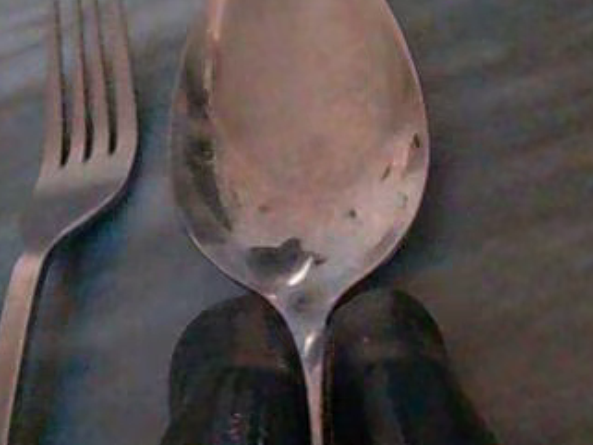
spoon pixel:
300,130
measured depth of the surface at 47,198:
14 cm
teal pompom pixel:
not in this picture
